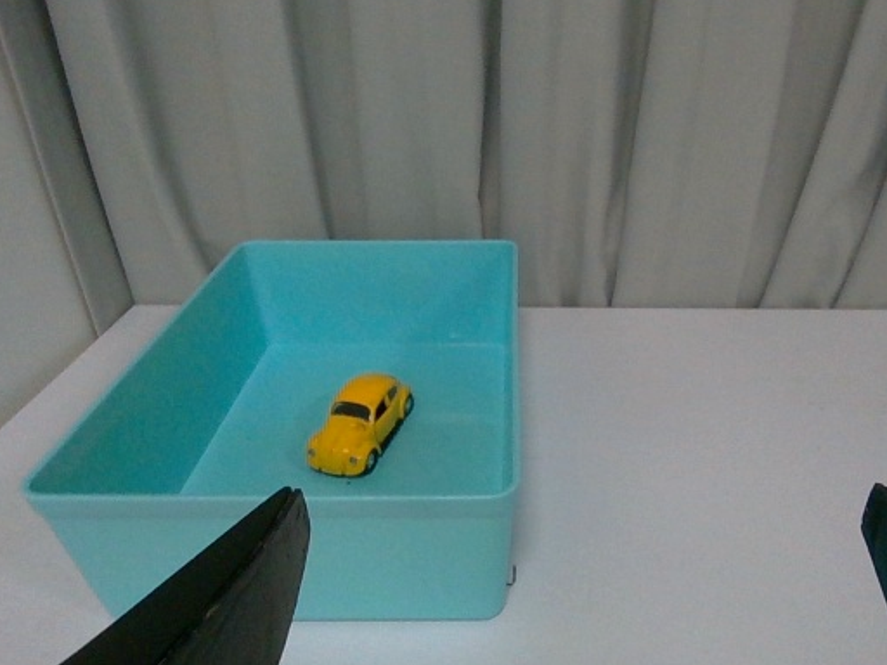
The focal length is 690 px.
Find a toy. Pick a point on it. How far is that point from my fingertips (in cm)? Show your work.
Where the fingertips would meet: pixel (574, 493), depth ≈ 10.2 cm
Toy: pixel (369, 407), depth ≈ 46.7 cm
Ahead = object depth − fingertip depth = 46.7 − 10.2 = 36.5 cm
Right of the fingertips ≈ -10.6 cm
Down from the fingertips ≈ 1.9 cm
Straight-line distance = √(ahead² + right² + down²) = √(36.5² + (-10.6)² + 1.9²) = 38.1 cm
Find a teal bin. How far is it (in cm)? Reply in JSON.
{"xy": [205, 425], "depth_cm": 49.9}
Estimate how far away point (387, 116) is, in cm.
57.1
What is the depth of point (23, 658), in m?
0.358
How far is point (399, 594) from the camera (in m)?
0.362
